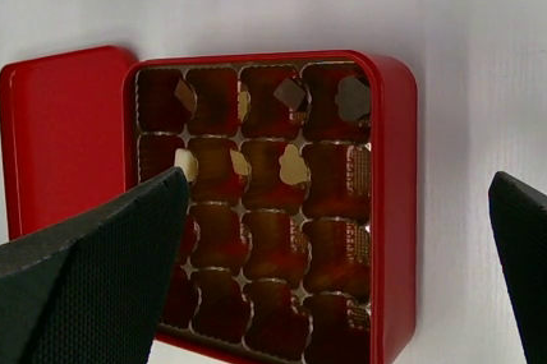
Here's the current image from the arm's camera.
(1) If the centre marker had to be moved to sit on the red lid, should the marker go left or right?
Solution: left
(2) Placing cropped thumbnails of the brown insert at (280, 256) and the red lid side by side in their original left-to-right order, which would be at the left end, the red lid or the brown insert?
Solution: the red lid
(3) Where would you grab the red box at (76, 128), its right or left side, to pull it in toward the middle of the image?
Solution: right
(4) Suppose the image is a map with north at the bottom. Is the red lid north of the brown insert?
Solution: no
